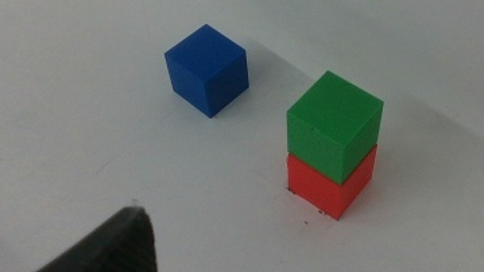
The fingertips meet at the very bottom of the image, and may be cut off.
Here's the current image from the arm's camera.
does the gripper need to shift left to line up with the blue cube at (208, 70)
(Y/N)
Y

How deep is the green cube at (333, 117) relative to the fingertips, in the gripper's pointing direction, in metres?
0.283 metres.

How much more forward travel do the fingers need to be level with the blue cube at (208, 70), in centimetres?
Around 37.8 centimetres to go.

